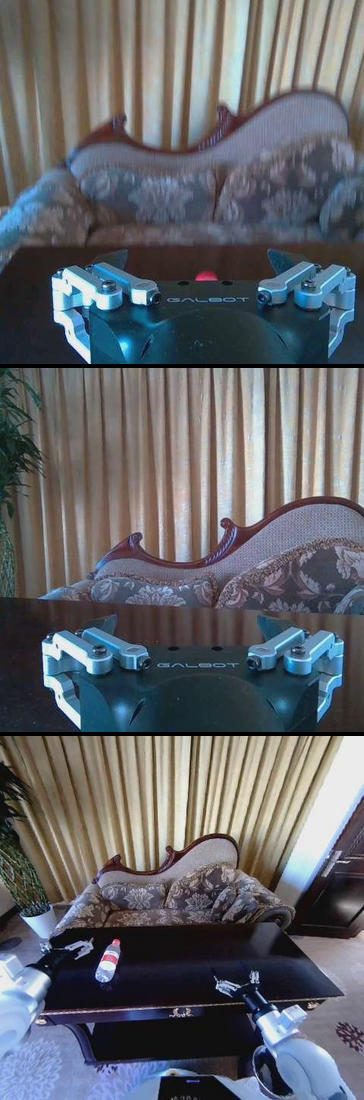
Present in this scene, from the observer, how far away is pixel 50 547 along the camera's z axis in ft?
8.492

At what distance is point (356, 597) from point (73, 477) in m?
2.242

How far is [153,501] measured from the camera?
7.822 ft

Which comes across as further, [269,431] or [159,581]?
[269,431]

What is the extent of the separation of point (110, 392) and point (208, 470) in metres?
1.012

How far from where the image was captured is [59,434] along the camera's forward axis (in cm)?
247.0

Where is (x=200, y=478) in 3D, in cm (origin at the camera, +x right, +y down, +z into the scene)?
(14.0, -54.7, 227.6)

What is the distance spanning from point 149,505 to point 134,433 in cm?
58.2

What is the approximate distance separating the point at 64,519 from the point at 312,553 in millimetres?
1994

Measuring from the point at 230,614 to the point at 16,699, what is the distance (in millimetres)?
368

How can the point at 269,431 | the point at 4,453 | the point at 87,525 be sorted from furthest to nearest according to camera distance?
the point at 87,525
the point at 269,431
the point at 4,453

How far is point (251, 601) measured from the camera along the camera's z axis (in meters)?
1.430

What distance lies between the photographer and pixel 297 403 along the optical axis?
2106 mm

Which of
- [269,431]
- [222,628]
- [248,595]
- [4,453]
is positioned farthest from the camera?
[269,431]

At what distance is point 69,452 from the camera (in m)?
2.479

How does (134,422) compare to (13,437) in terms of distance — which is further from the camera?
(134,422)

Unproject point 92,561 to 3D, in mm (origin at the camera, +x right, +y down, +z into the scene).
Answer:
(-786, 103, 2571)

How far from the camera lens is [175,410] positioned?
2259mm

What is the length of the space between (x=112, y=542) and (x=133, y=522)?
0.821 feet

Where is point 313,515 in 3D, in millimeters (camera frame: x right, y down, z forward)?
(705, -185, 1611)

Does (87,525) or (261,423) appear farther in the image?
(87,525)

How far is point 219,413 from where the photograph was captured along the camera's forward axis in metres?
2.194

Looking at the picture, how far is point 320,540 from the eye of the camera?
1422 mm
